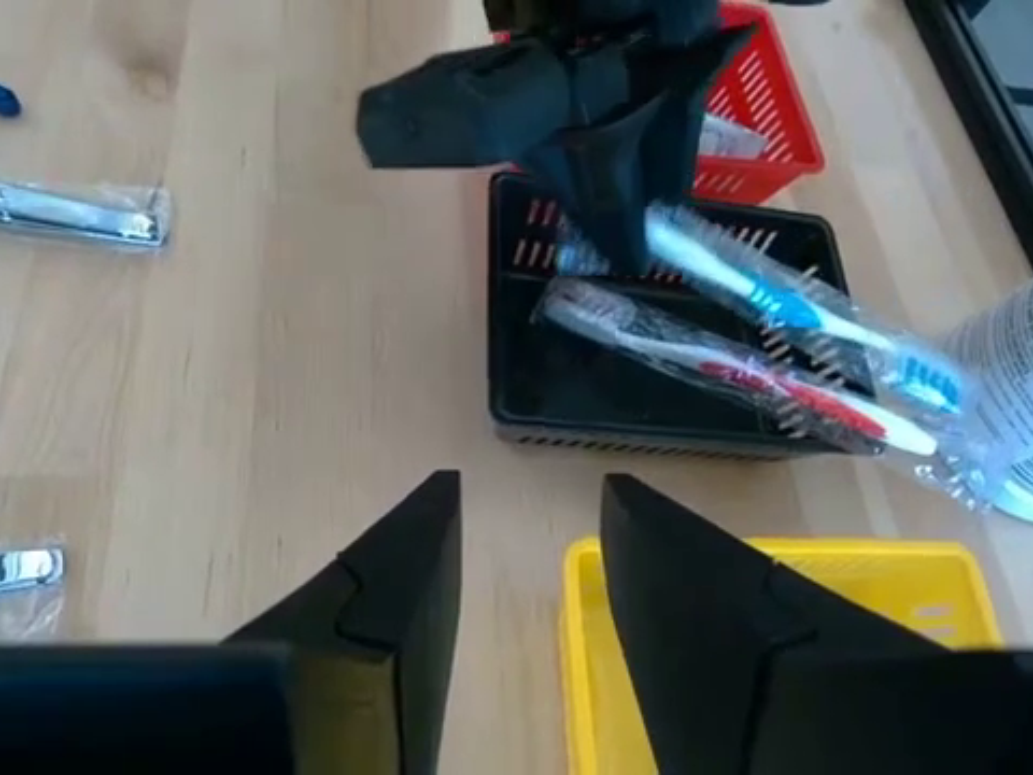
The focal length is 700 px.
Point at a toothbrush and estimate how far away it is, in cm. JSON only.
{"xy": [584, 308], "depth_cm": 29.2}
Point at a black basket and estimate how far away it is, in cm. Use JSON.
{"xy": [577, 397], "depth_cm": 30.7}
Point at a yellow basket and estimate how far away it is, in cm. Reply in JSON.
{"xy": [913, 580], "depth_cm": 25.6}
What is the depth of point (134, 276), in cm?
29.5
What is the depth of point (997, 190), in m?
0.43
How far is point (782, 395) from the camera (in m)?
0.27
